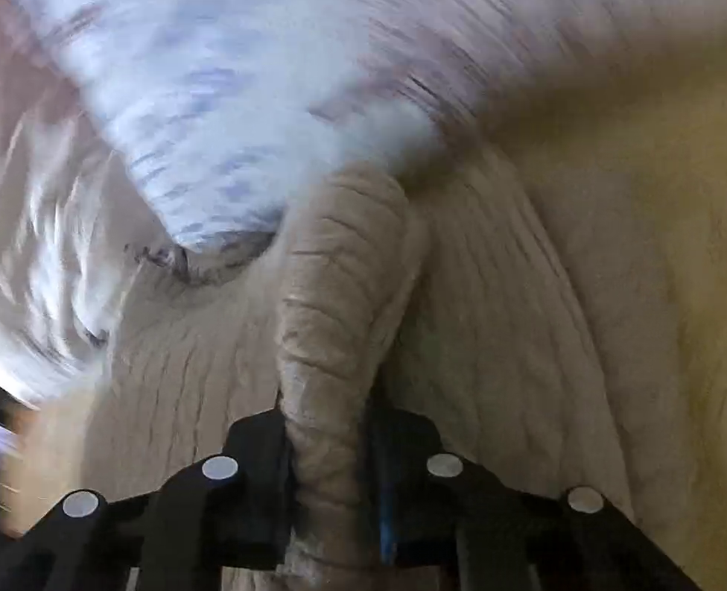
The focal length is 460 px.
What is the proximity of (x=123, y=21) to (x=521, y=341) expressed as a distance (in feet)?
0.719

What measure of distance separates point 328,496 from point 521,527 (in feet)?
0.139

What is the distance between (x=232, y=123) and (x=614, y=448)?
0.191 m

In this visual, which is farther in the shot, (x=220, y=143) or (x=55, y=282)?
(x=55, y=282)

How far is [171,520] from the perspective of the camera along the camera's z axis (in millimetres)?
66

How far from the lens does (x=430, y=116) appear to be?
0.169 metres

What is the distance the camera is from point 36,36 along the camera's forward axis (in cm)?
20.9

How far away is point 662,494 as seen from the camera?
97 mm

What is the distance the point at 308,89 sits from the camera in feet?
0.550

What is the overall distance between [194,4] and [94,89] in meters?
0.107

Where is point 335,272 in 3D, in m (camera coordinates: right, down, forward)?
(-0.007, -0.006, 0.114)

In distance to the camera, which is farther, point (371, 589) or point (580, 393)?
point (580, 393)

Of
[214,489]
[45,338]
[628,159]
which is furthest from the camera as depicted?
[45,338]

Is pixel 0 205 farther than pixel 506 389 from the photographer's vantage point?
Yes

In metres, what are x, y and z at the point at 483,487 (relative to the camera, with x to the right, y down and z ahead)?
(0.022, 0.035, 0.076)

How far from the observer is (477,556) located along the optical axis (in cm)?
6.1

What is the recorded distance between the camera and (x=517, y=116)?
17.3 centimetres

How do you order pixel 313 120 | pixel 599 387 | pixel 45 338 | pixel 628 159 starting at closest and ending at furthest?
pixel 599 387 → pixel 628 159 → pixel 313 120 → pixel 45 338

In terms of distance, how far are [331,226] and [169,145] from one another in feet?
0.465

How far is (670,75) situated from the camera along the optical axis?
5.40 inches

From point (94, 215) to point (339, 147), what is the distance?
0.683 feet

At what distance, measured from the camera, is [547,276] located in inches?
5.38

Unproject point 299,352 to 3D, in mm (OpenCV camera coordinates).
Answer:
(-15, 13, 105)
